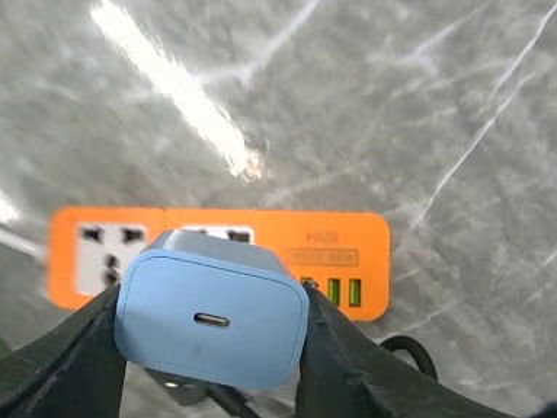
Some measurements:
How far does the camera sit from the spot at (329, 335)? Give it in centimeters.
It's 10.8 cm away.
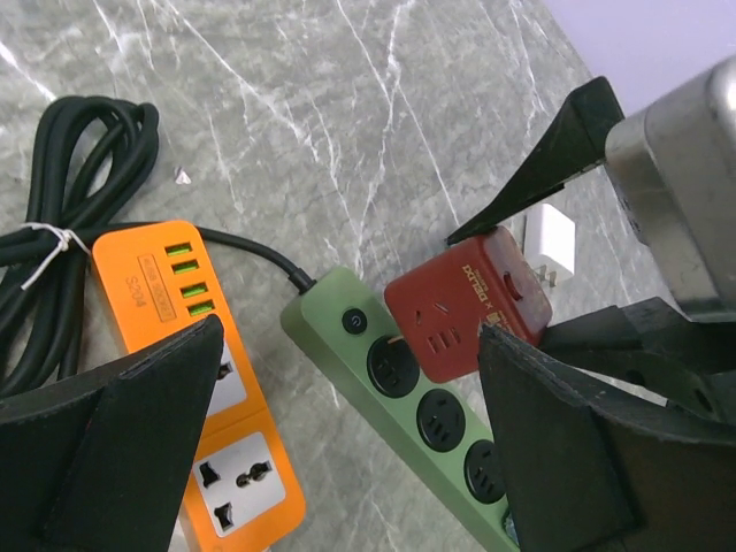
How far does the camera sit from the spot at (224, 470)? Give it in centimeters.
It's 19.8 cm away.
